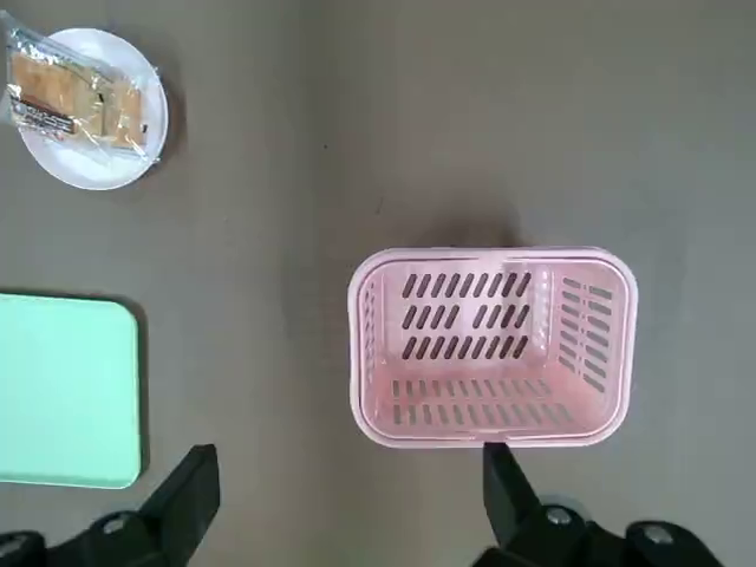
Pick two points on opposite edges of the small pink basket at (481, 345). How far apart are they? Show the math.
Actual size ≈ 27.4 cm
Edges: (351, 349), (632, 346)
Apparent size = √((632 − 351)² + (349 − 346)²) = 281 px
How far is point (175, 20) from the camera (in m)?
0.541
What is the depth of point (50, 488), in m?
0.640
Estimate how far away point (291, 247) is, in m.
0.582
